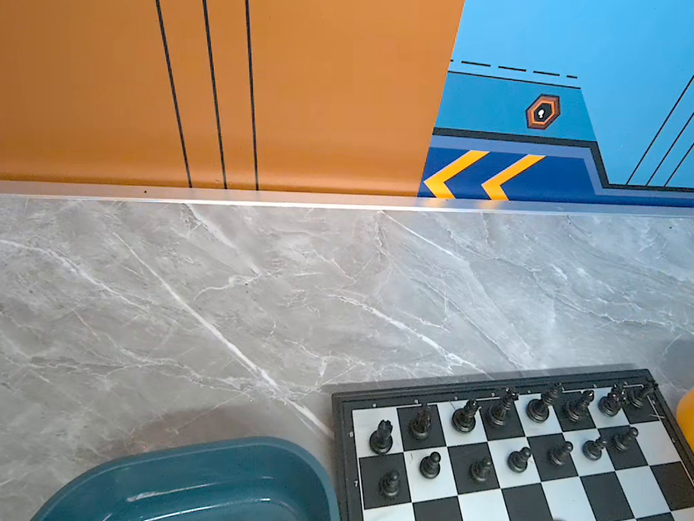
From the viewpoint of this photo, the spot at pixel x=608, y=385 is 39.5 centimetres away.
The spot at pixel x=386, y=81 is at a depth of 50.1 centimetres.
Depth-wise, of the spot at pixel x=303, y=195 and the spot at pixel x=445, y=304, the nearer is the spot at pixel x=445, y=304.
